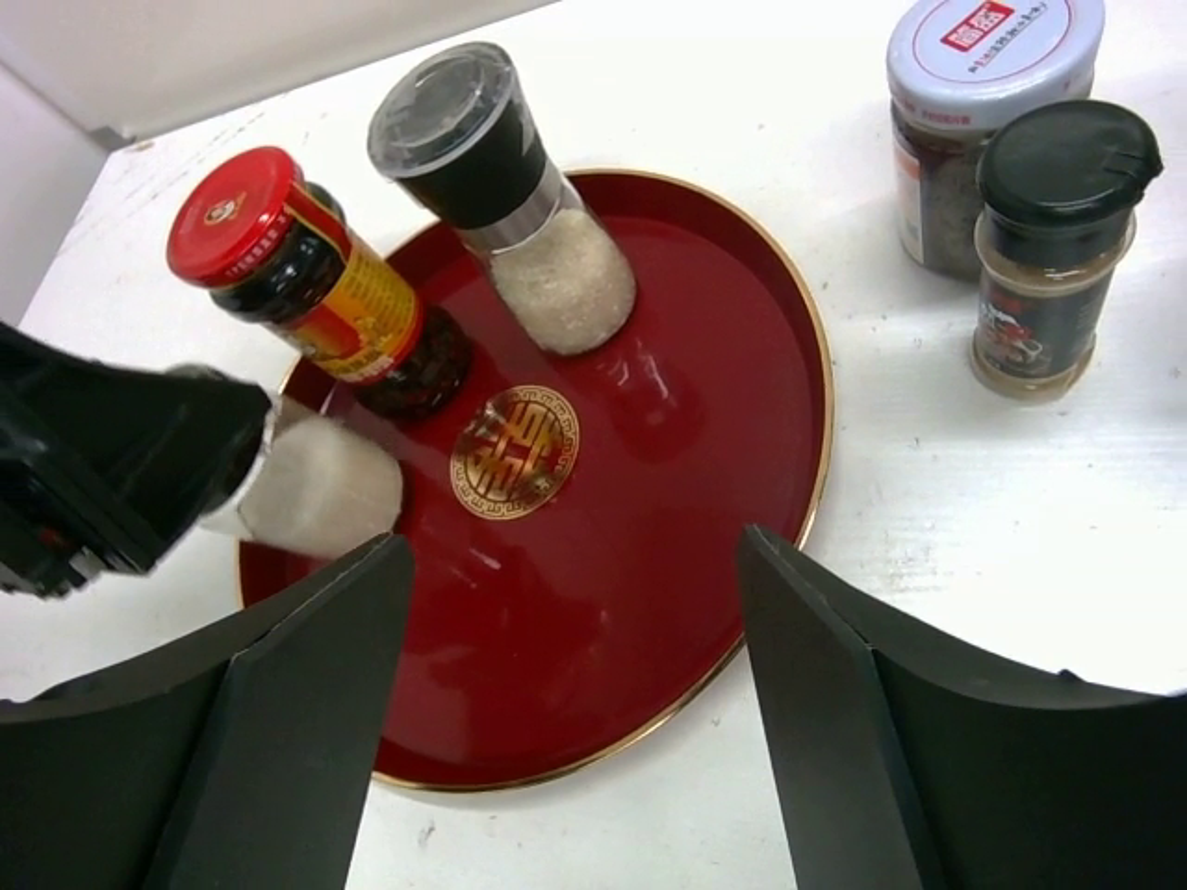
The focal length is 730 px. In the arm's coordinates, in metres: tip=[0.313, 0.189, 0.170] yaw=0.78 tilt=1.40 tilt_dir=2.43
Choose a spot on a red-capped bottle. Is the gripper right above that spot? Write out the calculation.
Red-capped bottle: pixel (262, 236)
Going straight down, the gripper lands at: (735, 671)
Offset right in the picture ≈ -0.132 m
Offset up in the picture ≈ 0.148 m
Picture right, in the arm's axes = (cos(yaw), sin(yaw)) = (cos(0.78), sin(0.78)) = (0.711, 0.703)
Picture up, in the arm's axes = (-sin(yaw), cos(yaw)) = (-0.703, 0.711)
Move = offset right * picture right + offset up * picture up = -0.132 * (0.711, 0.703) + 0.148 * (-0.703, 0.711) = (-0.198, 0.012) m
Target = tip + move = (0.313, 0.189) + (-0.198, 0.012) = (0.115, 0.201) m
Distance to move = sqrt((-0.198)^2 + 0.012^2) = 0.198 m
Lined up (within 0.02 m)? 0.198 >= 0.02, so no
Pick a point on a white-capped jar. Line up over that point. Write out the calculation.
White-capped jar: pixel (970, 63)
Going straight down, the gripper lands at: (735, 671)
Offset right in the picture ≈ 0.114 m
Offset up in the picture ≈ 0.160 m
Picture right, in the arm's axes = (cos(yaw), sin(yaw)) = (cos(0.78), sin(0.78)) = (0.711, 0.703)
Picture up, in the arm's axes = (-sin(yaw), cos(yaw)) = (-0.703, 0.711)
Move = offset right * picture right + offset up * picture up = 0.114 * (0.711, 0.703) + 0.160 * (-0.703, 0.711) = (-0.031, 0.194) m
Target = tip + move = (0.313, 0.189) + (-0.031, 0.194) = (0.282, 0.383) m
Distance to move = sqrt((-0.031)^2 + 0.194^2) = 0.196 m
Lined up to begin with (within 0.02 m)? 0.196 >= 0.02, so no
